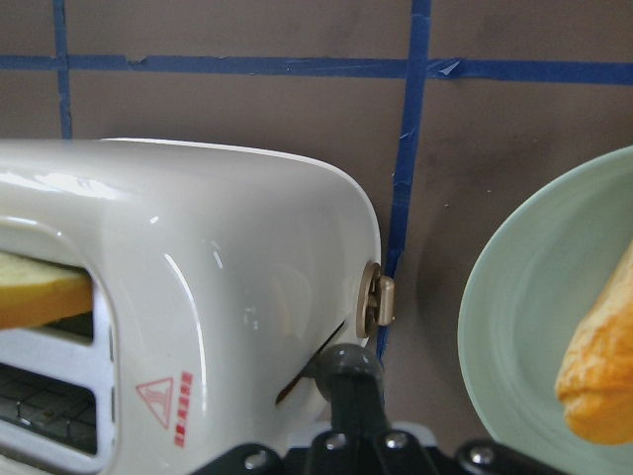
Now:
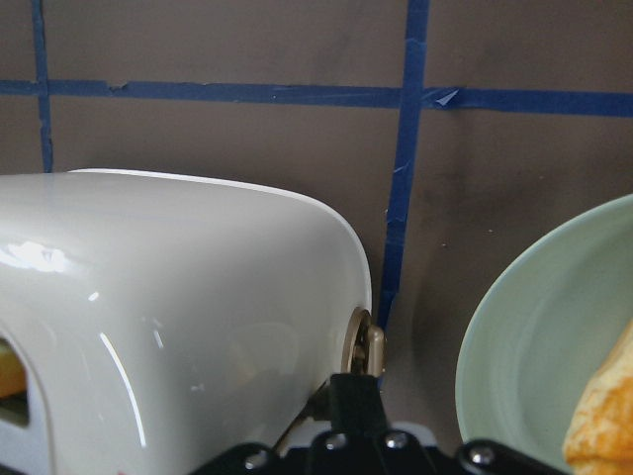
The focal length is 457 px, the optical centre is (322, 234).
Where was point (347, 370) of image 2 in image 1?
[362, 317]
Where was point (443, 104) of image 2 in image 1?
[446, 74]
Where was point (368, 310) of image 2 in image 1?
[378, 263]
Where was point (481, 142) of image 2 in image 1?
[480, 108]
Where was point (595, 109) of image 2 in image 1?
[584, 77]
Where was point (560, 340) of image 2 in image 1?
[552, 290]
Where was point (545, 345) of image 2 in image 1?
[538, 295]
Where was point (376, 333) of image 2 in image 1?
[387, 283]
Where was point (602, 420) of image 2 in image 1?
[591, 356]
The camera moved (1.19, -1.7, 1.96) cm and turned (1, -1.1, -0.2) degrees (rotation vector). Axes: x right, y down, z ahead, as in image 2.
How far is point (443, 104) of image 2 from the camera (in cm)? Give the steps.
Match in image 1: (446, 74)
Lens distortion: small
With the camera's turn undone = (446, 74) rotated by (-1, 1.1, 0.2) degrees = (455, 83)
Parallax in y = 83 - 104 = -21 px
Pixels from centre = 83 - 234 = -151 px
Depth = (focal length * move down - pixels from centre * move ahead) / parallax = (457 * (-1.7) - (-151) * 1.96) / (-21) = (-776.9 - (-295.96)) / (-21) = -480.94 / (-21) = 22.9 cm
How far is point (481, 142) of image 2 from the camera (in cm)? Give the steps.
Match in image 1: (480, 108)
Lens distortion: small
With the camera's turn undone = (480, 108) rotated by (-1, 1.1, 0.2) degrees = (490, 116)
Parallax in y = 116 - 142 = -26 px
Pixels from centre = 116 - 234 = -118 px
Depth = (focal length * move down - pixels from centre * move ahead) / parallax = (457 * (-1.7) - (-118) * 1.96) / (-26) = (-776.9 - (-231.28)) / (-26) = -545.62 / (-26) = 21.0 cm
